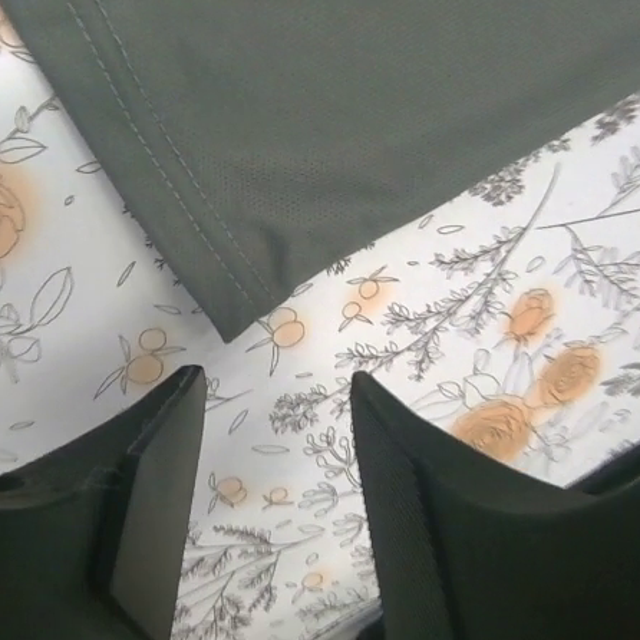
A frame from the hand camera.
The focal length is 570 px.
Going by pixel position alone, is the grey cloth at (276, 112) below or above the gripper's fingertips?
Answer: above
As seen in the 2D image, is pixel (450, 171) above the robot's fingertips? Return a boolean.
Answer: true
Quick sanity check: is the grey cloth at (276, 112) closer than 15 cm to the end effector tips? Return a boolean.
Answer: true
